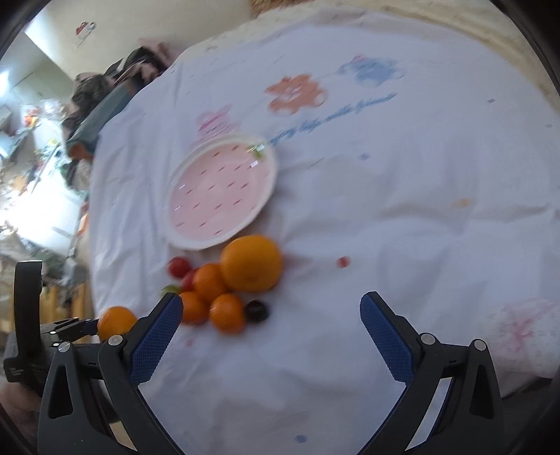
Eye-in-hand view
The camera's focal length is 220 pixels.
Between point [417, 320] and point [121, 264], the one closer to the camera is point [417, 320].
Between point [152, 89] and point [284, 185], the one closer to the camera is point [284, 185].
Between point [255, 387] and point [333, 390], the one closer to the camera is point [333, 390].
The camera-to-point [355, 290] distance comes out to 179 mm.
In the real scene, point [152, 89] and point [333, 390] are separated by 933 mm, point to point.
